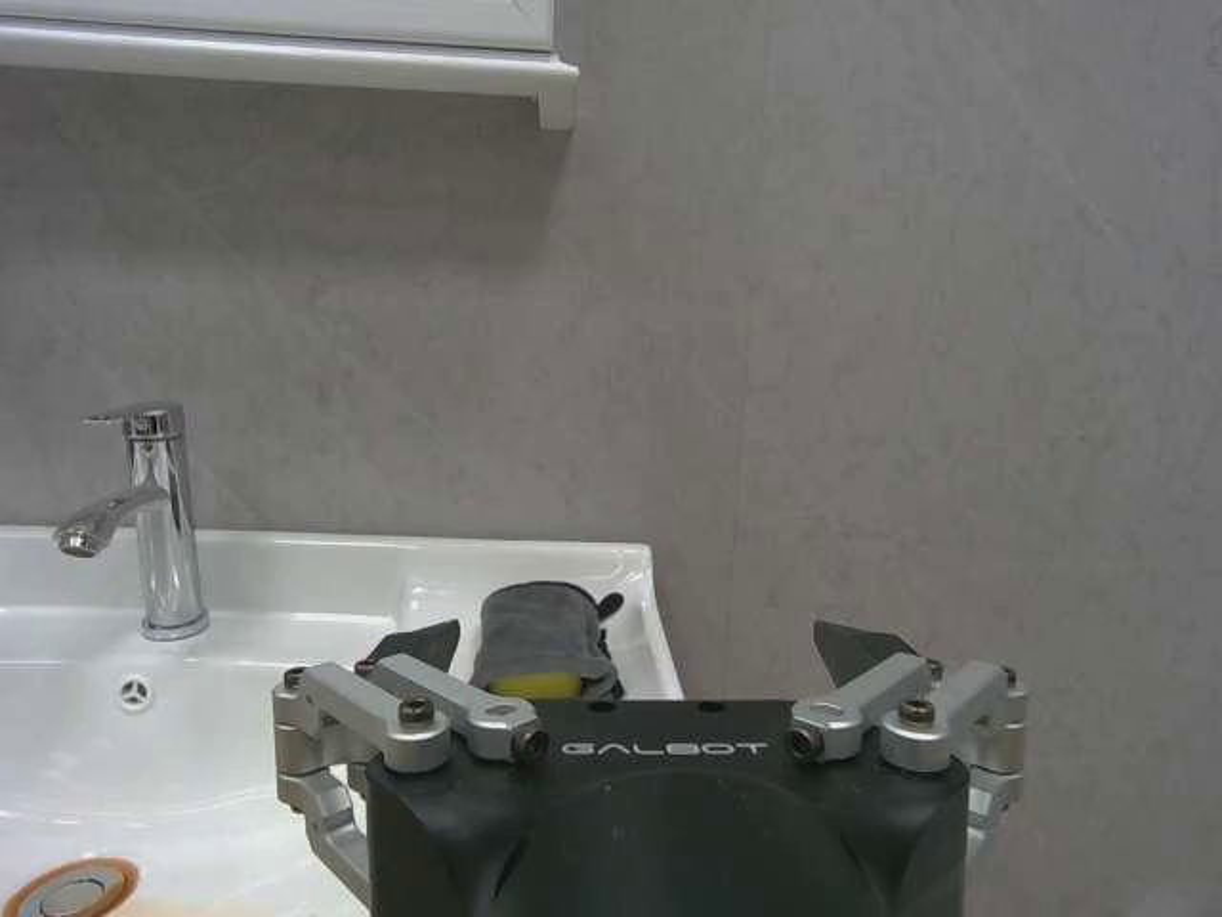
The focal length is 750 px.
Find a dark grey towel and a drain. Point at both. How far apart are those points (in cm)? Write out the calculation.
Dark grey towel: pixel (541, 625), depth ≈ 54.7 cm
Drain: pixel (134, 688), depth ≈ 57.2 cm
Difference in the image plane ≈ 32.2 cm
Depth difference = 57.2 - 54.7 = 2.5 cm
Total distance = √(difference in the image plane² + depth difference²) = √(32.2² + 2.5²) = 32.3 cm
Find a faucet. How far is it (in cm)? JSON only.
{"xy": [155, 425], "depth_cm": 57.3}
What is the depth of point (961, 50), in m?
0.65
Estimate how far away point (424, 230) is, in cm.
65.1
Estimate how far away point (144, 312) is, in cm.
65.0
